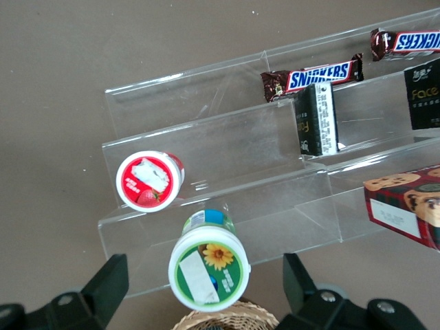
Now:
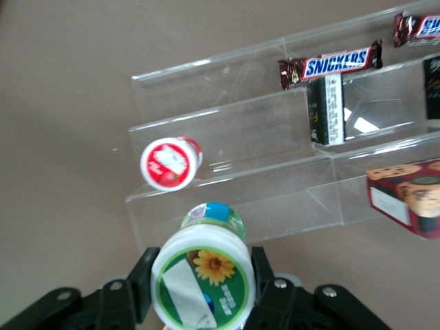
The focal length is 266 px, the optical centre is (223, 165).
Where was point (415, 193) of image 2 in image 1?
[427, 201]
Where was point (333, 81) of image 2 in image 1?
[323, 89]
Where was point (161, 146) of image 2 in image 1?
[140, 160]
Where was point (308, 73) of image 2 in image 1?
[292, 85]
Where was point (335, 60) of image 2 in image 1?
[318, 73]
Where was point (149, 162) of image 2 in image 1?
[126, 179]
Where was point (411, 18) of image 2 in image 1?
[386, 35]
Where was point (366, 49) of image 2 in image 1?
[348, 63]
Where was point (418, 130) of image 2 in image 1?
[406, 140]
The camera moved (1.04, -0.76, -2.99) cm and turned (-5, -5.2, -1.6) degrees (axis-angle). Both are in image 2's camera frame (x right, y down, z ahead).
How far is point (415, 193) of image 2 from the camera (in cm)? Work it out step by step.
Same point in image 1: (427, 201)
Lens distortion: small
With the camera's turn undone = (427, 201) rotated by (5, 5.2, 1.6) degrees = (465, 186)
Shift in x = 465 − 415 = 50 px
Pixels from centre = 465 − 223 = 242 px
Depth = (focal length × move right − pixels from centre × move ahead) / shift = (266 × 1.04 − 242 × (-2.99)) / 50 = (276.64 − (-723.58)) / 50 = 1000.22 / 50 = 20.0 cm
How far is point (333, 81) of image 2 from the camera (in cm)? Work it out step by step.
Same point in image 1: (323, 89)
Lens distortion: small
With the camera's turn undone = (323, 89) rotated by (5, 5.2, 1.6) degrees = (358, 63)
Shift in x = 358 − 333 = 25 px
Pixels from centre = 358 − 223 = 135 px
Depth = (focal length × move right − pixels from centre × move ahead) / shift = (266 × 1.04 − 135 × (-2.99)) / 25 = (276.64 − (-403.65)) / 25 = 680.29 / 25 = 27.2 cm
